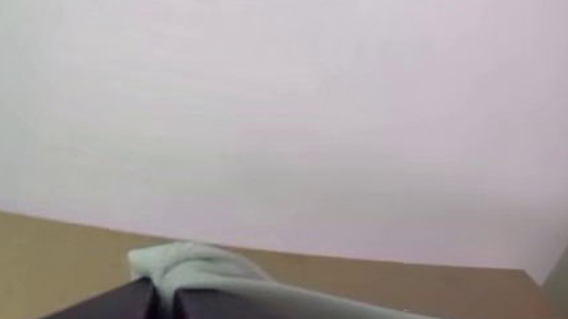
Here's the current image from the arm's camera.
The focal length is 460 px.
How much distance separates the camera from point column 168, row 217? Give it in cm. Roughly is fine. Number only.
58
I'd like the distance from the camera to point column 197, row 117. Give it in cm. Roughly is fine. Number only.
54
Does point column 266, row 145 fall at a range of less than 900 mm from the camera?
Yes
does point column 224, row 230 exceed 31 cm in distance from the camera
Yes
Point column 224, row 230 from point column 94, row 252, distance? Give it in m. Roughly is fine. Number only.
0.19
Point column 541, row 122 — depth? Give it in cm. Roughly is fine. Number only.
79
